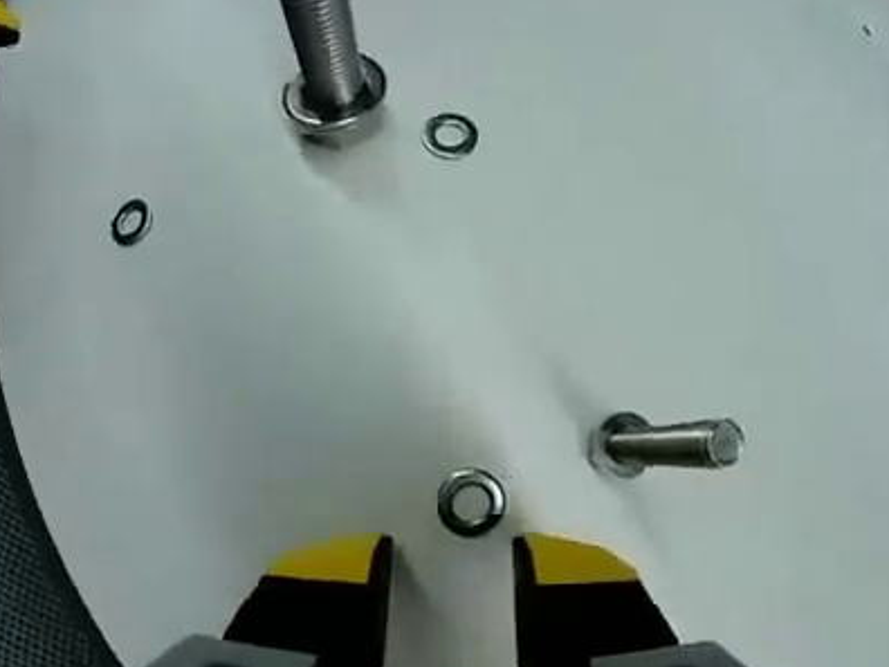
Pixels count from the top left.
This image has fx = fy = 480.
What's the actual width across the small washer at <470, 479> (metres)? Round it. 0.02 metres
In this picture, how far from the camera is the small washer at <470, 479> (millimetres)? 132 millimetres
